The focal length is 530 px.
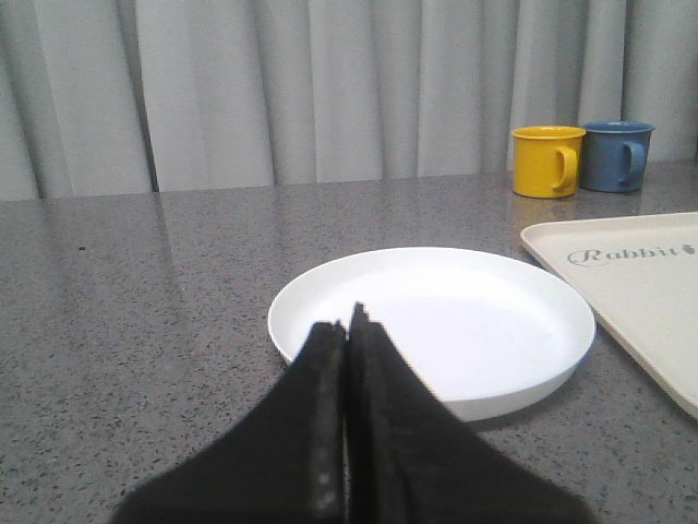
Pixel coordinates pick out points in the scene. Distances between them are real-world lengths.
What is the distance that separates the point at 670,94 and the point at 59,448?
758 mm

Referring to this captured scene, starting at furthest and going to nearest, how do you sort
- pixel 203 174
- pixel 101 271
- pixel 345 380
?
pixel 203 174
pixel 101 271
pixel 345 380

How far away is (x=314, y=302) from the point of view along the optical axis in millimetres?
359

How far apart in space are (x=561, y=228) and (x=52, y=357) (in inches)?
15.52

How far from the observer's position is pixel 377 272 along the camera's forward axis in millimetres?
400

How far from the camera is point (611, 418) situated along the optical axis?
0.807ft

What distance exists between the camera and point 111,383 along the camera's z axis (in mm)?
297

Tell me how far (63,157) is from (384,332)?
0.70 meters

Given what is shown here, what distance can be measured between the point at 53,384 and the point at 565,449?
0.27 metres

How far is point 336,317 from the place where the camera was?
0.35 meters

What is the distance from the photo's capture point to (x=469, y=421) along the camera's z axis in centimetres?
25.0

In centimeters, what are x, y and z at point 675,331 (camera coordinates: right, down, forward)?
(18.4, 5.3, 30.5)

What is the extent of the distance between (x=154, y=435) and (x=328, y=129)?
497mm

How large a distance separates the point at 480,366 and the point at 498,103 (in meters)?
0.49

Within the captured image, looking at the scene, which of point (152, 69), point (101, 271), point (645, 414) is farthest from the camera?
point (152, 69)

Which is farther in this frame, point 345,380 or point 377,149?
point 377,149

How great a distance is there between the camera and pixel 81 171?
0.69m

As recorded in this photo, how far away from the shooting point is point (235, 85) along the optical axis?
26.09 inches

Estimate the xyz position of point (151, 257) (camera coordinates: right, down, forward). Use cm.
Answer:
(-18.0, 1.7, 48.7)

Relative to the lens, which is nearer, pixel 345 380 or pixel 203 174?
pixel 345 380

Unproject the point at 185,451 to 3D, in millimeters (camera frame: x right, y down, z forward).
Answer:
(-74, 96, 242)

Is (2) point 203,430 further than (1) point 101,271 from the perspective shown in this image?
No

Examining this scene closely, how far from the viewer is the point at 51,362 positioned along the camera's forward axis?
12.65 inches
